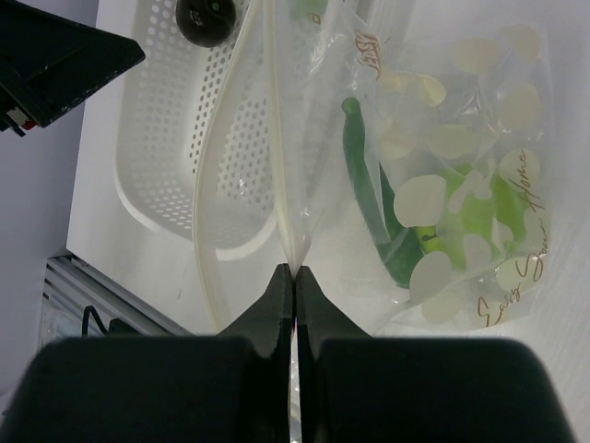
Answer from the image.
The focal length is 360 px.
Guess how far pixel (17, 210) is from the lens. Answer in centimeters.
58.8
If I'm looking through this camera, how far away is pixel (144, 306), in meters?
0.535
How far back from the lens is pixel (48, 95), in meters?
0.214
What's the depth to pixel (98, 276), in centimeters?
59.4
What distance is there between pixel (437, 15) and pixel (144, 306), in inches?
20.3
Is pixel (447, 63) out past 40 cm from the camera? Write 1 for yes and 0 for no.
0
